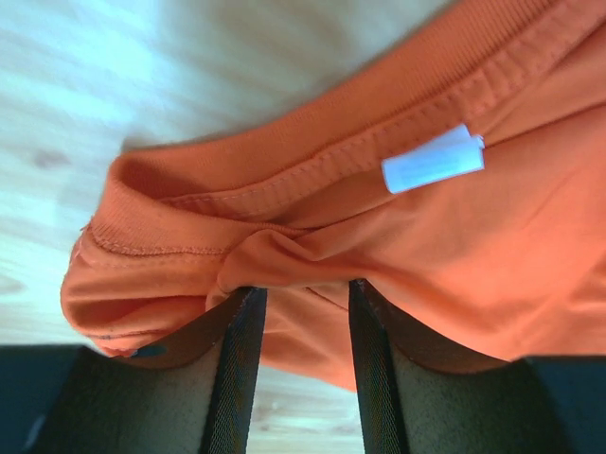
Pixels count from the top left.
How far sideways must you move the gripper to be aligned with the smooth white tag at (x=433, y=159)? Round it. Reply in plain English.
To be in line with the smooth white tag at (x=433, y=159), the fingertips should slide 4 cm right.
